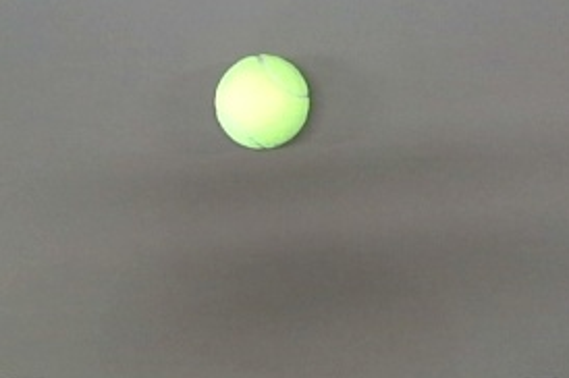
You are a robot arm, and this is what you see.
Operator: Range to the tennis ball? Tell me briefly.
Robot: About 55.1 centimeters.
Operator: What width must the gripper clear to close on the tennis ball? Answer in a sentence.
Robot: That'd be about 6.3 centimeters.
